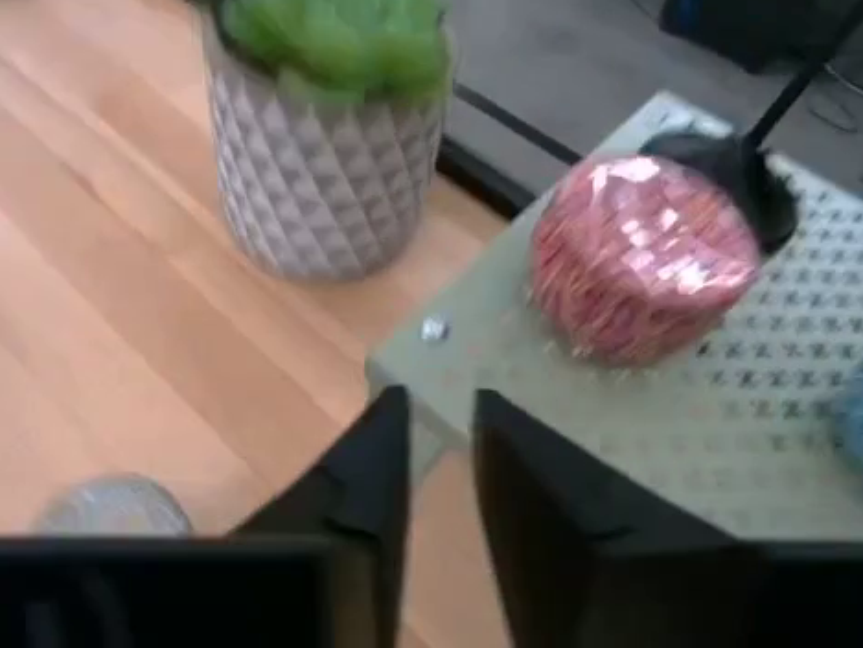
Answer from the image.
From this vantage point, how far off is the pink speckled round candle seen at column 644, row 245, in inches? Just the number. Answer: 7
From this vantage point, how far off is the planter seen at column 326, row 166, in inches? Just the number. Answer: 11
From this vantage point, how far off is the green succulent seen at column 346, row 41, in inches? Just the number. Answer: 10
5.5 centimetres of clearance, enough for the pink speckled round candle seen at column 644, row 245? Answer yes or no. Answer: No
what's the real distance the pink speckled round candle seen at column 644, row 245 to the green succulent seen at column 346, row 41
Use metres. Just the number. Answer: 0.15
